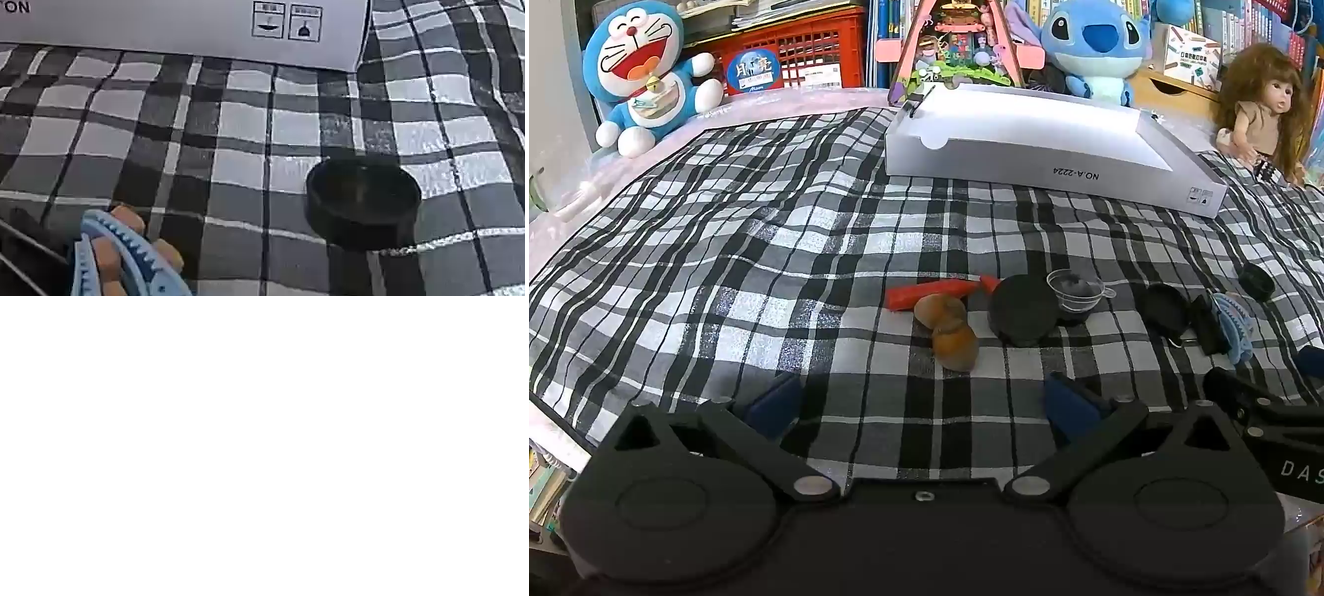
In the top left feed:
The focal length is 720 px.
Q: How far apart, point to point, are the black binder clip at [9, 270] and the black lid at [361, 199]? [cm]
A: 10.3 cm
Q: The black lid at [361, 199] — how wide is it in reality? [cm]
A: 3.4 cm
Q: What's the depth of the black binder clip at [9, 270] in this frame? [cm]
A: 17.1 cm
